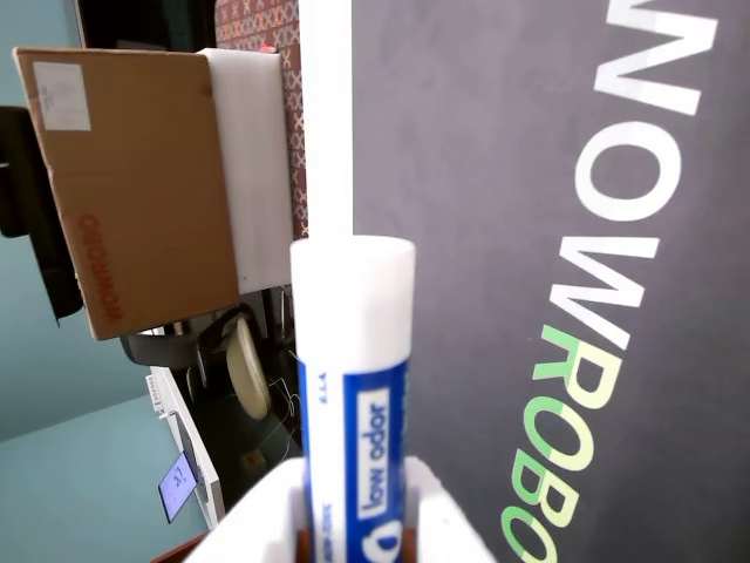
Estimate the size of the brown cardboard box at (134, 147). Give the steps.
Actual span ≈ 40.9 cm
Edge pixels: (108, 51), (182, 317)
Apparent span = √((182 - 108)² + (317 - 51)²) = 276 px
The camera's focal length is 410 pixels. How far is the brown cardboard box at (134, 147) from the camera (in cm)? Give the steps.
Depth = focal length × actual span / apparent span = 410 × 40.9 / 276 = 60.8 cm
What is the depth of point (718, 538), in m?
0.164
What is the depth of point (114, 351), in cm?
285.4
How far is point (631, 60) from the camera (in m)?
0.156
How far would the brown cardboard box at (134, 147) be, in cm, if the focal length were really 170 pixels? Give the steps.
Depth = focal length × actual span / apparent span = 170 × 40.9 / 276 = 25.2 cm
